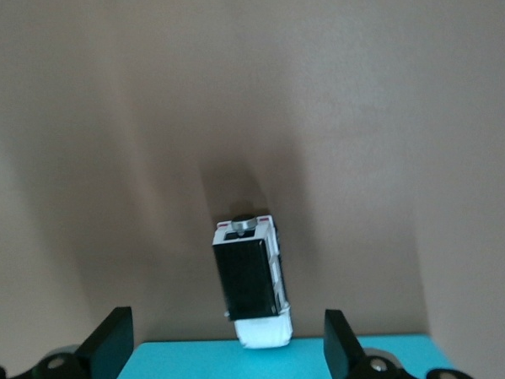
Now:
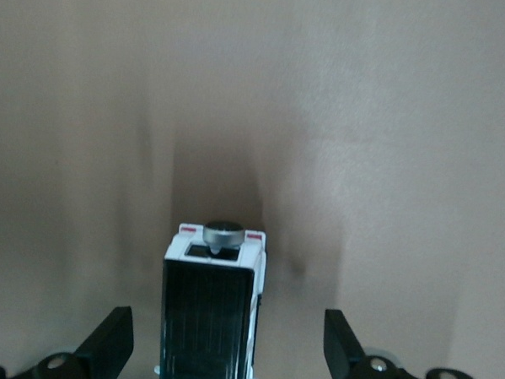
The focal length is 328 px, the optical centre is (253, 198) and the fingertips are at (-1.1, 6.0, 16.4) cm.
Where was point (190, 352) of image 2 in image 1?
[242, 295]
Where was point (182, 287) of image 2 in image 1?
[227, 259]
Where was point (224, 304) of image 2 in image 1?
[252, 262]
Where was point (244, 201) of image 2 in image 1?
[253, 198]
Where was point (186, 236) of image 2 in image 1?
[222, 229]
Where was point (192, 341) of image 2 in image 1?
[241, 288]
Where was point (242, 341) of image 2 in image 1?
[269, 282]
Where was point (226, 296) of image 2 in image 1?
[252, 258]
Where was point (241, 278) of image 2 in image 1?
[259, 245]
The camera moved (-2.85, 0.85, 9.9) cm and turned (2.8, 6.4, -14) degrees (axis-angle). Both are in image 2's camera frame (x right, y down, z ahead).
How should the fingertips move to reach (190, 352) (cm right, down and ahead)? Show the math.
Same point in image 1: (242, 295)
Lens distortion: small
Corrected for the turn = (242, 295) rotated by (-2.8, -6.4, 14) degrees = (179, 304)
Parallax in y = 304 − 352 = -48 px
Pixels from centre = 304 − 198 = 106 px
Depth = (focal length × move down − pixels from centre × move ahead) / parallax = (328 × 0.85 − 106 × 9.9) / (-48) = (278.8 − 1049.4) / (-48) = -770.6 / (-48) = 16.1 cm
Right of the camera = (x − centre x) × depth / focal length = (190 − 253) × 16.1 / 328 = -3.1 cm
Down from the camera = (y − centre y) × depth / focal length = (352 − 198) × 16.1 / 328 = 7.6 cm
From the fingertips = (right, down, depth) − fingertips = (-3.1, 7.6, 16.1) − (-1.1, 6.0, 16.4) = (-2.0, 1.6, -0.3) cm
Between the fingers? maybe
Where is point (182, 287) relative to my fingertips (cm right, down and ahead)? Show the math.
Same point in image 1: (227, 259)
Lens distortion: small
Corrected for the turn = (227, 259) rotated by (-2.8, -6.4, 14) degrees = (173, 264)
Parallax in y = 264 − 287 = -23 px
Pixels from centre = 264 − 198 = 66 px
Depth = (focal length × move down − pixels from centre × move ahead) / parallax = (328 × 0.85 − 66 × 9.9) / (-23) = (278.8 − 653.4) / (-23) = -374.6 / (-23) = 16.3 cm
Right of the camera = (x − centre x) × depth / focal length = (182 − 253) × 16.3 / 328 = -3.5 cm
Down from the camera = (y − centre y) × depth / focal length = (287 − 198) × 16.3 / 328 = 4.4 cm
From the fingertips = (right, down, depth) − fingertips = (-3.5, 4.4, 16.3) − (-1.1, 6.0, 16.4) = (-2.4, -1.6, -0.1) cm
Between the fingers? maybe
